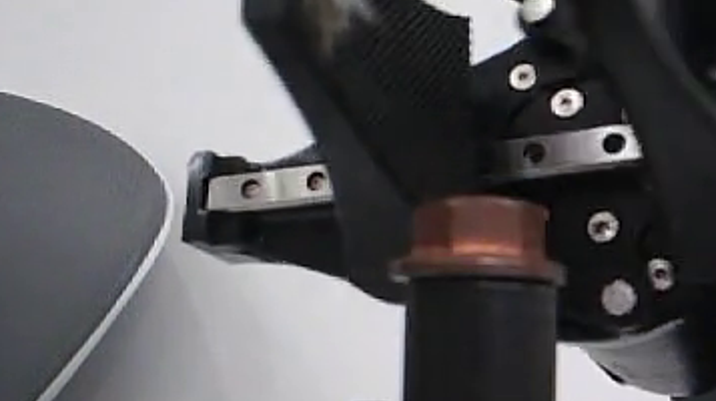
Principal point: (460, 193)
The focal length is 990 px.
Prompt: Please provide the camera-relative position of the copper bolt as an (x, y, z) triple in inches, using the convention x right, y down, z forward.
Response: (0.1, 0.2, 4.3)

